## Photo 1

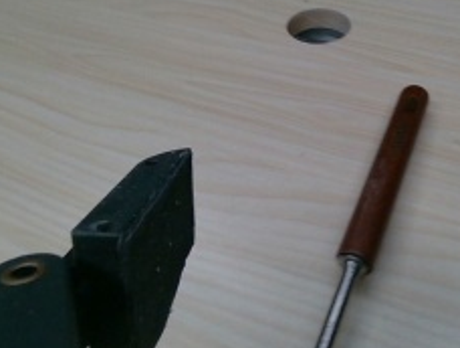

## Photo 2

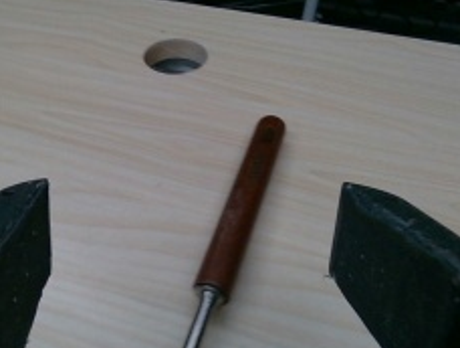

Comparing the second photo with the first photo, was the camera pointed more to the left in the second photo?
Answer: no
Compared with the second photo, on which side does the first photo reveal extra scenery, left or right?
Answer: left
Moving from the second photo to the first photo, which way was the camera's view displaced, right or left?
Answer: left
